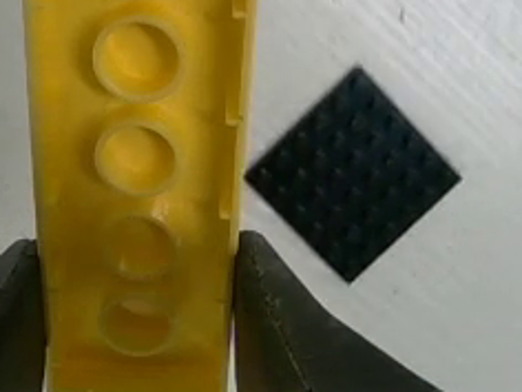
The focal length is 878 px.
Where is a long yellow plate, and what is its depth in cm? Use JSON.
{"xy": [136, 162], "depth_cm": 12.9}
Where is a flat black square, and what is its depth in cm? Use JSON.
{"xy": [352, 169], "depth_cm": 26.5}
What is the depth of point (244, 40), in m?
0.117
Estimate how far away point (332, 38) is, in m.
0.258
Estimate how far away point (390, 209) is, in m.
0.267
